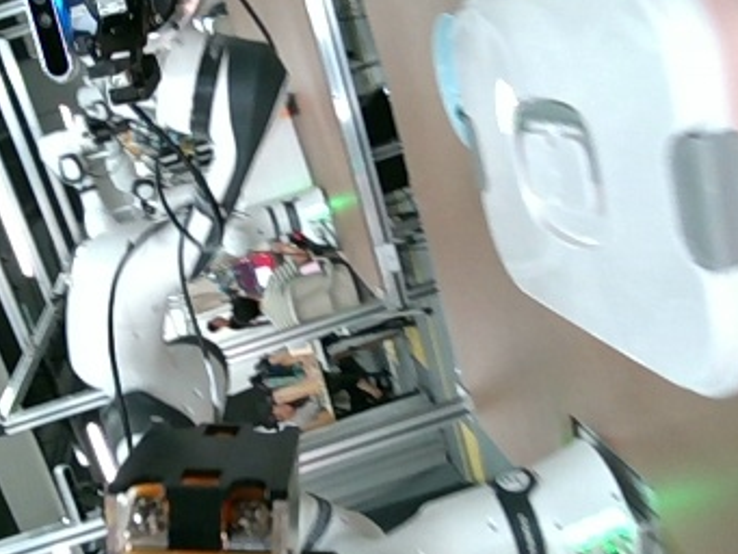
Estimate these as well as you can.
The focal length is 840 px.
Looking at pixel (453,552) and the white lidded box at (659,141), what sits nearer the lens is the white lidded box at (659,141).
From the camera, pixel (520,550) is more distant than pixel (555,137) by 48.2 cm.
Pixel (589,492) is at a depth of 104.2 cm.
When pixel (555,500) and pixel (723,295) are compared by distance to the camera, the closer is pixel (723,295).
The Euclidean distance from pixel (555,137) to the white lidded box at (659,141) measures 11.9 cm.
Taking depth into account, pixel (520,550) and pixel (723,295) are 67.7 cm apart.
Pixel (721,228) sits 40.2 cm from the camera.
